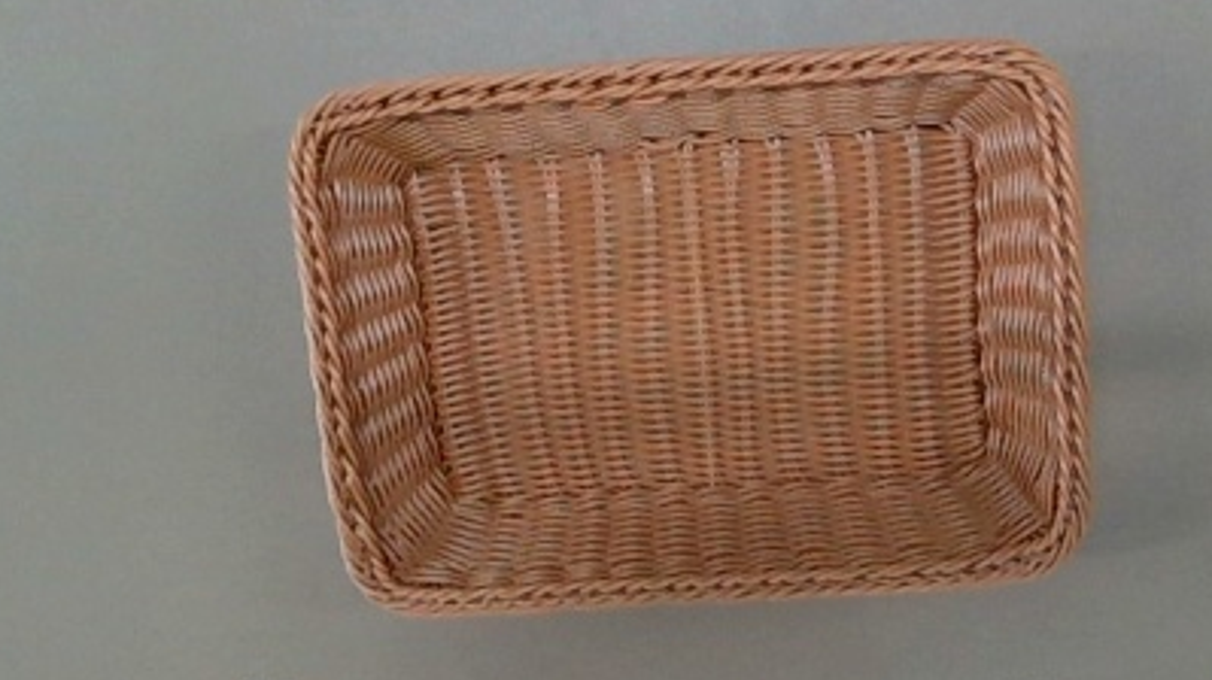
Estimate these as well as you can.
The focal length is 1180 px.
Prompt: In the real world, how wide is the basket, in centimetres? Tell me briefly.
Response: About 24.0 centimeters, judging by the image.

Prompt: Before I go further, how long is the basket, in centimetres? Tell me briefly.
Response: Somewhere around 34.1 centimeters.

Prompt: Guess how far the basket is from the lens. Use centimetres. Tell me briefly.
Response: Roughly 58.1 centimeters from the viewpoint.

